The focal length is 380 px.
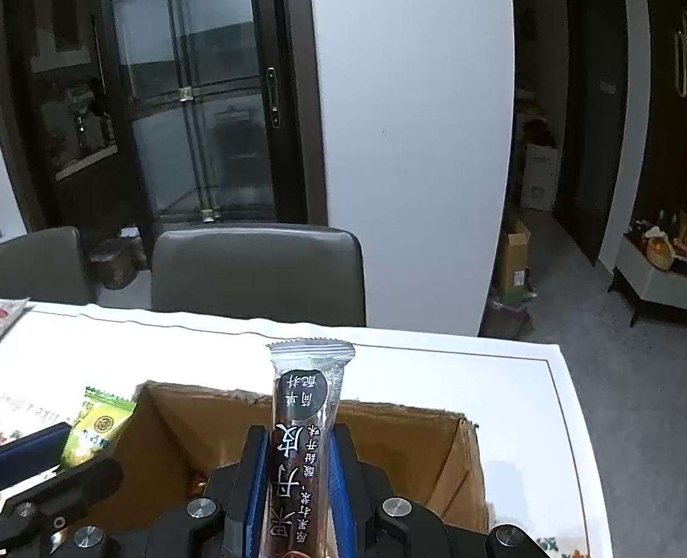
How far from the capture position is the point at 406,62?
0.990m

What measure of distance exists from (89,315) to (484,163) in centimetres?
114.6

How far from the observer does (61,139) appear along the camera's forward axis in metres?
2.064

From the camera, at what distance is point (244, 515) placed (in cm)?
6.9

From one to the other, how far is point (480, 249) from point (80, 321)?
120.5cm

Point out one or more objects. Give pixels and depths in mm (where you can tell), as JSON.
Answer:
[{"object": "green packet", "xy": [96, 425], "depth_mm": 129}, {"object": "clear wrapper", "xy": [299, 464]}]

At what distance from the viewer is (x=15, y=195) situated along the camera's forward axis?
4.423 feet

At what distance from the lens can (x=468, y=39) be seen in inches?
36.21

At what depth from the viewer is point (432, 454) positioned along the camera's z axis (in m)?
0.243

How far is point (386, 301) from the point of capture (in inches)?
56.77

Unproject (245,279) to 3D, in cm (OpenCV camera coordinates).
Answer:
(-15.6, -0.1, 59.1)

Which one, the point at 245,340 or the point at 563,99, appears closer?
the point at 245,340

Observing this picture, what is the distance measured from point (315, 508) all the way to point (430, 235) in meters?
1.239

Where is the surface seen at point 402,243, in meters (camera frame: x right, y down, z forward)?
(0.207, -0.125, 1.309)

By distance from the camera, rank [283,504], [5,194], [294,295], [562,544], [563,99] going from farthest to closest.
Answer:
[563,99] → [5,194] → [294,295] → [562,544] → [283,504]

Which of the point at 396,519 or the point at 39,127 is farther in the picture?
the point at 39,127

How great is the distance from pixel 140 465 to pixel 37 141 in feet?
6.698

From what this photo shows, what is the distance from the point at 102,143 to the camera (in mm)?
2553
